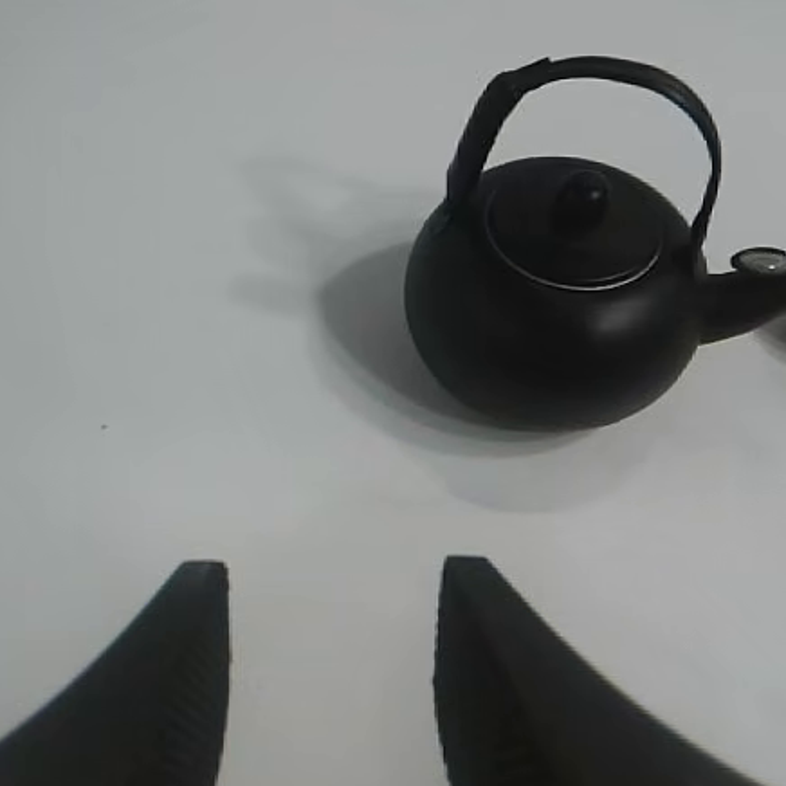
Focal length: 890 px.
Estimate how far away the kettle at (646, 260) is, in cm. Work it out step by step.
Physical size ≈ 13.1 cm
Edges: (596, 56), (676, 378)
Size in the image = √((676 − 596)² + (378 − 56)²) = 332 px
Depth = focal length × physical size / size in the image = 890 × 13.1 / 332 = 35.1 cm
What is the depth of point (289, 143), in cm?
50.9
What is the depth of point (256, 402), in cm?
40.5
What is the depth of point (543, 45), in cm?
55.6
